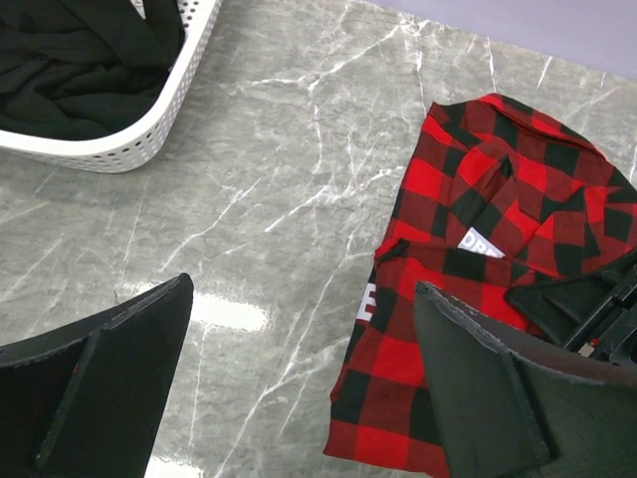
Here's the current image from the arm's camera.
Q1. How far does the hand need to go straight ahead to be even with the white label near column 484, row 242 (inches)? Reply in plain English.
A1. Depth-wise, along the approach, the white label near column 484, row 242 lies in front of the fingers by 6.9 inches.

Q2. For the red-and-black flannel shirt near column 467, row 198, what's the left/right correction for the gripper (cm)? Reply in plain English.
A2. The lateral offset of the red-and-black flannel shirt near column 467, row 198 from the gripper fingertips is 16.3 centimetres right.

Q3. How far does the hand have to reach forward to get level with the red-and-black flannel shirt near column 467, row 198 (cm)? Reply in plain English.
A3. The red-and-black flannel shirt near column 467, row 198 lies ahead of the gripper tips, along the gripper axis, by 22.0 centimetres.

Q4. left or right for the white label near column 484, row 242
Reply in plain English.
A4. Compared with the jaws, the white label near column 484, row 242 is off to the right.

